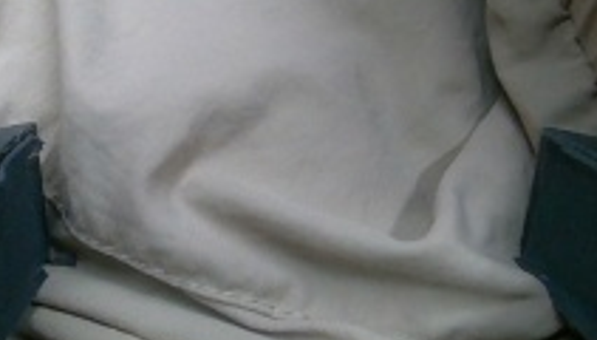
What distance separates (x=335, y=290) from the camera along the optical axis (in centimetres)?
9.6

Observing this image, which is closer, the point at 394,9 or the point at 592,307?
the point at 592,307

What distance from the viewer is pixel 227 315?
9.2 centimetres

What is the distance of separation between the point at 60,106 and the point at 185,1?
0.03 m

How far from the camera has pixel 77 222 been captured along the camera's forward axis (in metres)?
0.09

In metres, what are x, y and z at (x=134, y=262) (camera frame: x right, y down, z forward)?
(-0.025, 0.014, 0.091)

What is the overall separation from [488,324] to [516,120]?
0.04 m

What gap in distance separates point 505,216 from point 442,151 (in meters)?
0.02

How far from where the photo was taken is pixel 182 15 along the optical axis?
109mm

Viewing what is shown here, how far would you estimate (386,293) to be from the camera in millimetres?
97

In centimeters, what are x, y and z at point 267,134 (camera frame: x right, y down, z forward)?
(-0.6, -0.6, 10.4)

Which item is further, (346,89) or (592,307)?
(346,89)

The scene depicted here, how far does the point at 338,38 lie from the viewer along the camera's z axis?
116 millimetres

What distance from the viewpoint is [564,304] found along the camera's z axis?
3.57 inches

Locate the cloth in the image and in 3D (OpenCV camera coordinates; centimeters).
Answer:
[261, 140], at (-0.6, -0.5, 10.4)

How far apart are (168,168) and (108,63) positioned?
0.02m

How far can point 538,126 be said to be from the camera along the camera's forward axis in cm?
10.2
